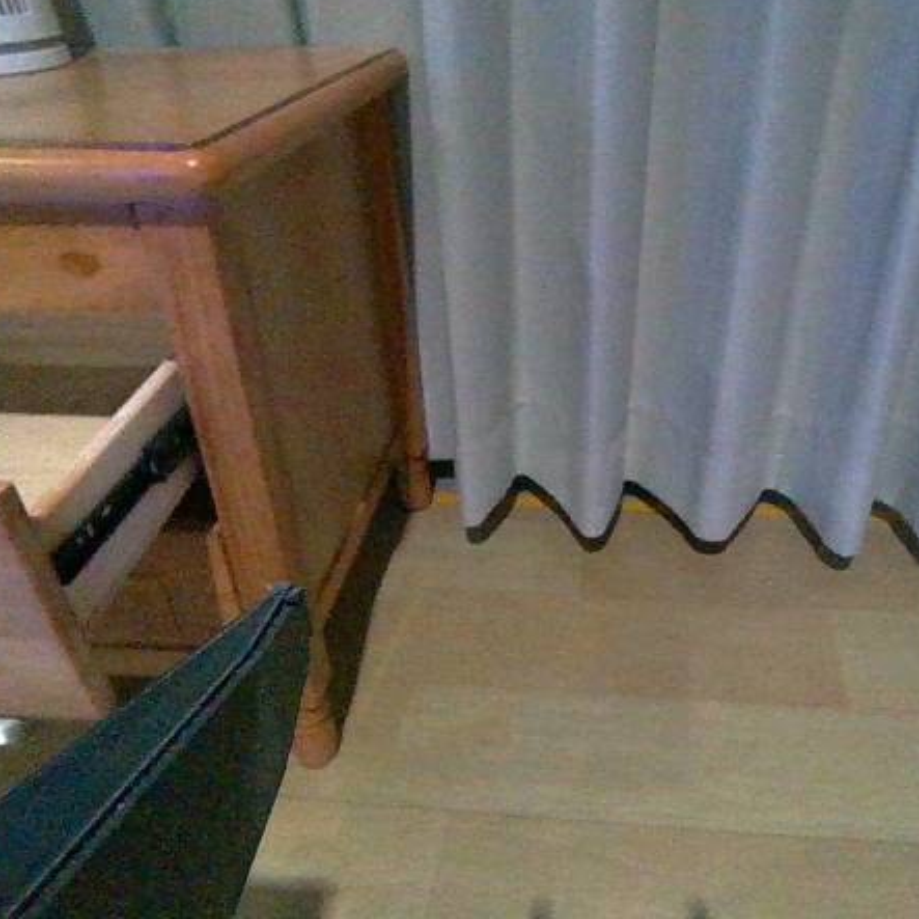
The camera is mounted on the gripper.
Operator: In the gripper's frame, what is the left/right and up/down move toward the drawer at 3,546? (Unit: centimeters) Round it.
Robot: 24 cm left, 14 cm down.
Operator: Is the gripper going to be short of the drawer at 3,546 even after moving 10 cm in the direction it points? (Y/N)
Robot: Y.
